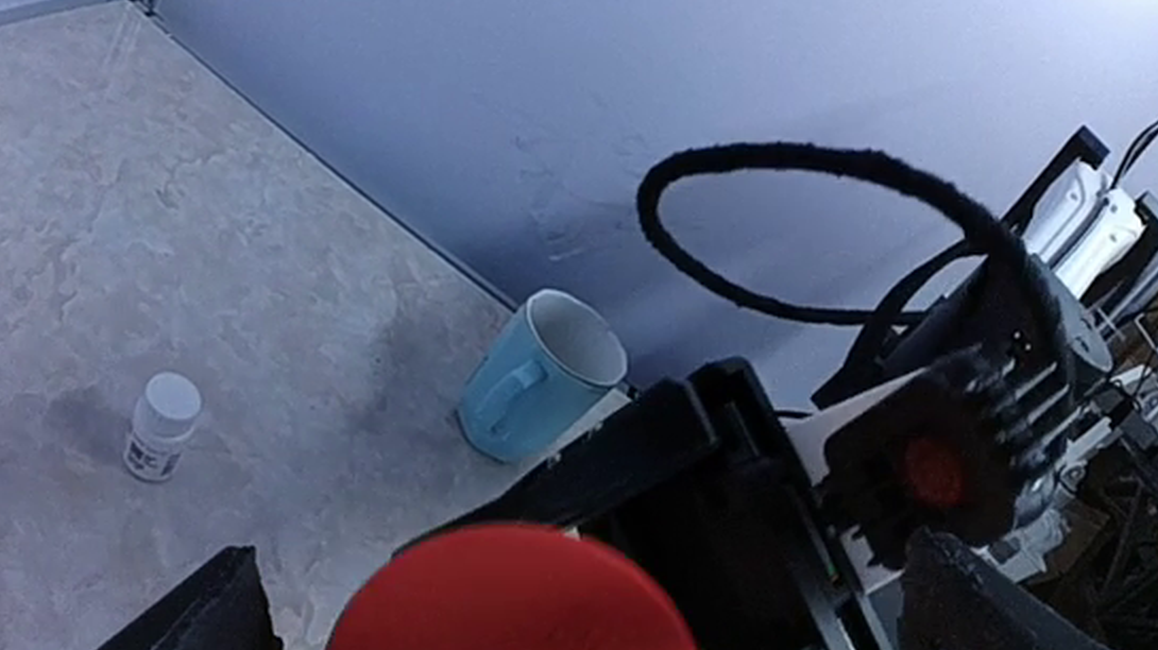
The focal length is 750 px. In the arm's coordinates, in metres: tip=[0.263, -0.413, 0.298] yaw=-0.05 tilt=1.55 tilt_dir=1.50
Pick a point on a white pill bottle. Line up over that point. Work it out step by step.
White pill bottle: pixel (171, 404)
Spot straight below the gripper: (585, 591)
Gap right in the image ≈ -0.082 m
Gap up in the image ≈ 0.183 m
Image right, in the arm's axes = (cos(yaw), sin(yaw)) = (cos(-0.05), sin(-0.05)) = (0.999, -0.050)
Image up, in the arm's axes = (-sin(yaw), cos(yaw)) = (0.050, 0.999)
Move = gap right · image right + gap up · image up = -0.082 · (0.999, -0.050) + 0.183 · (0.050, 0.999) = (-0.073, 0.187) m
New position = tip + move = (0.263, -0.413) + (-0.073, 0.187) = (0.190, -0.226) m
Length of the move = √((-0.073)² + 0.187²) = 0.201 m
Lined up before the move (within 0.02 m)? 0.201 ≥ 0.02, so no
